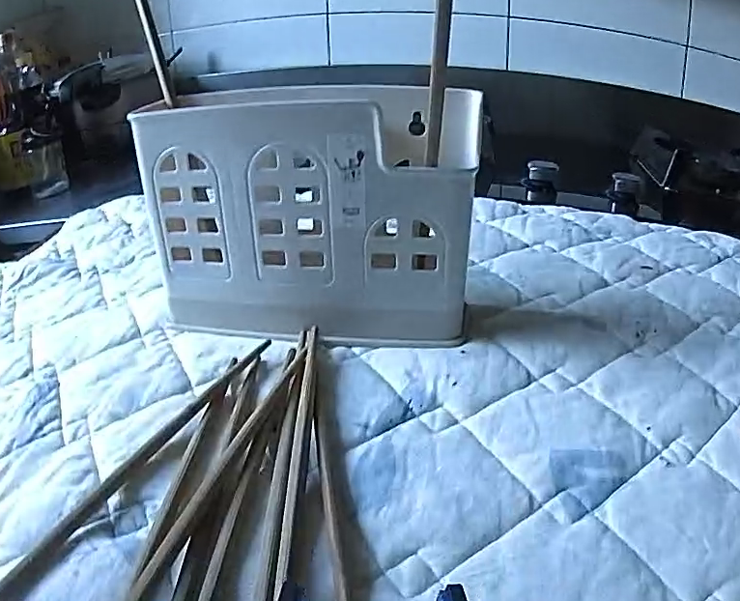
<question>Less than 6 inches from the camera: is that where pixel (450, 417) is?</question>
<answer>No.</answer>
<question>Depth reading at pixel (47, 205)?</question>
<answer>About 31.5 inches.</answer>
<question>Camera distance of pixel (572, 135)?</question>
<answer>About 40.1 inches.</answer>
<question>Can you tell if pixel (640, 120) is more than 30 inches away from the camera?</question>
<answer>Yes.</answer>
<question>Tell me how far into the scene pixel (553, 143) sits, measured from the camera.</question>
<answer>About 38.4 inches.</answer>
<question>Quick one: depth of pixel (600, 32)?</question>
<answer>About 37.3 inches.</answer>
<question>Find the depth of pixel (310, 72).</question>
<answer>About 42.5 inches.</answer>
